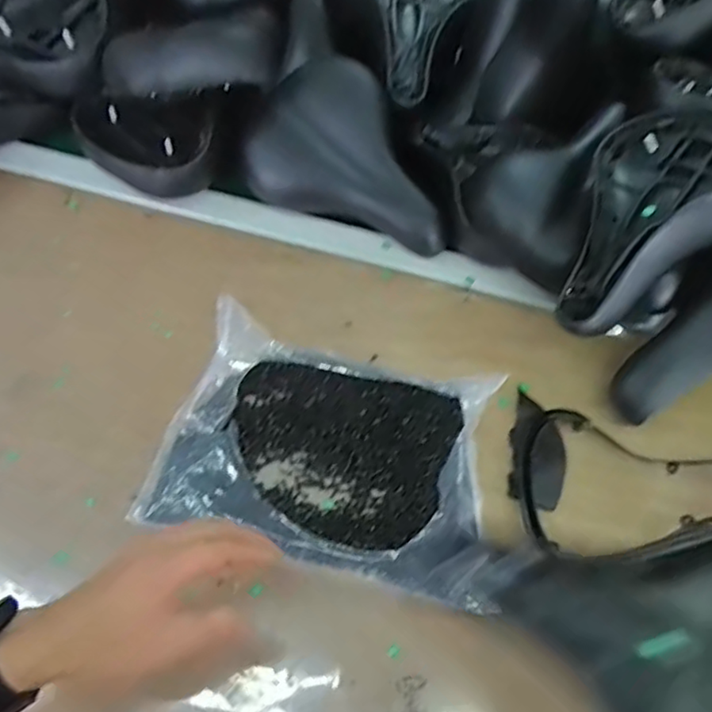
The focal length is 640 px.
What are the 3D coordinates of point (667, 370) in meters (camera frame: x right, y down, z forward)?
(0.289, 0.014, 0.579)

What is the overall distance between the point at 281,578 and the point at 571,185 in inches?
18.20

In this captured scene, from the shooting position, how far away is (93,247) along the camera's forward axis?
0.686 m

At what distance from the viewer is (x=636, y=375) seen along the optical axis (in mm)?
593

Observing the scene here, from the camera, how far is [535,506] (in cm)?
56.8

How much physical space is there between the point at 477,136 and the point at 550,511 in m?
0.423

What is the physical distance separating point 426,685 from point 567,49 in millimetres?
623

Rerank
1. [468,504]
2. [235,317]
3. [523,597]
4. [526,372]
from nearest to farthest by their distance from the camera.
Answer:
[523,597], [468,504], [235,317], [526,372]

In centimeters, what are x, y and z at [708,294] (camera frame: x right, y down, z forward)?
(32.5, -5.7, 57.5)

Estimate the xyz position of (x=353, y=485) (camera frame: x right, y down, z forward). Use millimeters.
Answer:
(-2, 118, 578)

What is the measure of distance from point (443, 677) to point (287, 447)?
23.4 centimetres

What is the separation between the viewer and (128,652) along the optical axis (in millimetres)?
385

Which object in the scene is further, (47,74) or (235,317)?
(47,74)

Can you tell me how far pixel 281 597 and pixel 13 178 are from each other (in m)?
0.543

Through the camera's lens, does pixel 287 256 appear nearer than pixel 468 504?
No

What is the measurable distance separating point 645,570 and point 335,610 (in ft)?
0.842

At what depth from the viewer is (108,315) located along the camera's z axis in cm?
64.3

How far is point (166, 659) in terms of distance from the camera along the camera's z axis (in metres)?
0.388

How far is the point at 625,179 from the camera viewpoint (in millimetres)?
597

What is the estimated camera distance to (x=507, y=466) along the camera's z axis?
59.0 centimetres

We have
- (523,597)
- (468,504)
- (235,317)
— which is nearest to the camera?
(523,597)

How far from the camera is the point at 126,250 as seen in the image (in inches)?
26.92

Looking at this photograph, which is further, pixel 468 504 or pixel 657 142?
pixel 657 142
